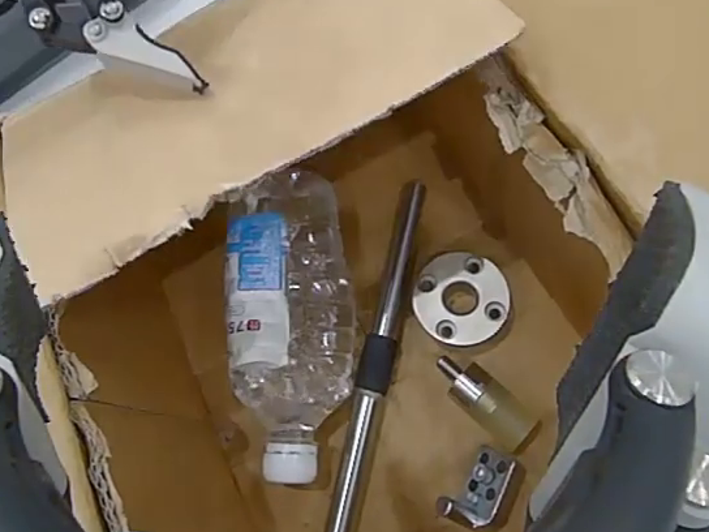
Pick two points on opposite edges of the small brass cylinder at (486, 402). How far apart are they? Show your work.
Physical size ≈ 6.5 cm
Opposite edges: (442, 355), (526, 445)
Size in pixels = √((526 - 442)² + (445 - 355)²) = 123 px
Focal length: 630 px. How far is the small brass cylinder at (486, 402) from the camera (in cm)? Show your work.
Distance = focal length × physical size / size in pixels = 630 × 6.5 / 123 = 33.3 cm
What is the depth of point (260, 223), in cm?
36.3
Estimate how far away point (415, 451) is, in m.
0.353
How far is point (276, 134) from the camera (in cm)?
26.7
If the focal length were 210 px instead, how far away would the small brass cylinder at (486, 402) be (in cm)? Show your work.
Distance = focal length × physical size / size in pixels = 210 × 6.5 / 123 = 11.1 cm
